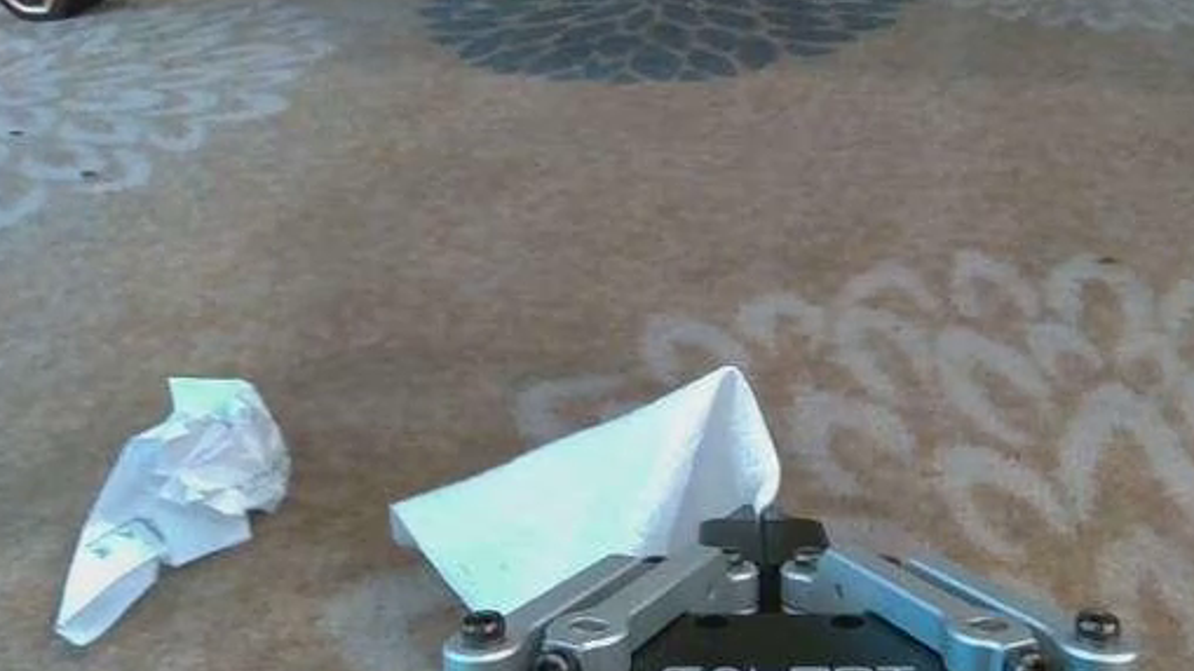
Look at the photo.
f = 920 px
How much jaw opening does the small crumpled white paper require?
Answer:
1.6 in
What's the depth of the small crumpled white paper in this frame?
Answer:
10.5 in
